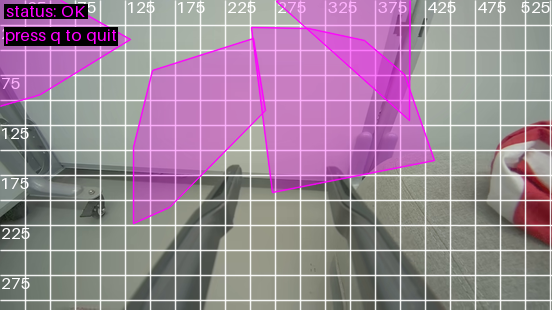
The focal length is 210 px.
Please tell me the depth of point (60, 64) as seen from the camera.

The camera is 50.8 centimeters from point (60, 64).

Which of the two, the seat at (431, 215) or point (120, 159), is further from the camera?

Probably point (120, 159).

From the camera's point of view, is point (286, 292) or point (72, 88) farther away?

I think point (72, 88).

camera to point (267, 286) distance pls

Close to 48.5 centimeters.

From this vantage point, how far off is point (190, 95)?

The camera is 54.5 centimeters from point (190, 95).

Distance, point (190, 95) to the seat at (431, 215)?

It's about 56.3 centimeters.

